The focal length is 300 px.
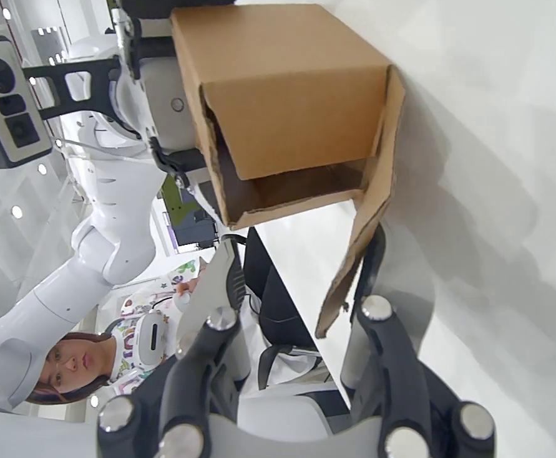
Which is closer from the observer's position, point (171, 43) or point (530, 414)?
point (530, 414)

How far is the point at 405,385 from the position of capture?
0.06 metres

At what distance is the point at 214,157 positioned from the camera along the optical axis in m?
0.12

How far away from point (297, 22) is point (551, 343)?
16.4 cm

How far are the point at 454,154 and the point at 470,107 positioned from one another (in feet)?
0.06

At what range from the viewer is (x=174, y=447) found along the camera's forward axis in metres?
0.06

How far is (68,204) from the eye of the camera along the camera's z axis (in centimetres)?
594.9

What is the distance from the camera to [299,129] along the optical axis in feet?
0.39

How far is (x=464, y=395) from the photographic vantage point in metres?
0.13

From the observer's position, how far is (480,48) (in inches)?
3.16

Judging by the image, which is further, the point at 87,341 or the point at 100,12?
the point at 100,12

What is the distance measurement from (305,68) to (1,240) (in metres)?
5.96

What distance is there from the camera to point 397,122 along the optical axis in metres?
0.11

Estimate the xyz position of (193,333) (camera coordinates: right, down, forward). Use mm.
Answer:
(-25, 30, 90)

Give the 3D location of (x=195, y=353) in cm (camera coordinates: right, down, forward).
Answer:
(-2.1, 3.1, 7.7)

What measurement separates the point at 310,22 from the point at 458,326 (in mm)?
156

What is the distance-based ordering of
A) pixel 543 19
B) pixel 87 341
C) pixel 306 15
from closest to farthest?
pixel 543 19 < pixel 306 15 < pixel 87 341

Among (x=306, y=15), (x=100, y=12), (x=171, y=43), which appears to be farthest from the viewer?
(x=100, y=12)

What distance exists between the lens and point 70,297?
51.3 cm

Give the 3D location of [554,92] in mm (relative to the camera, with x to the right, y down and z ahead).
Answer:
(68, -34, 64)

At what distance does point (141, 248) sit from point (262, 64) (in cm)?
49.9

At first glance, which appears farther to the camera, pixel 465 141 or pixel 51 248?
pixel 51 248
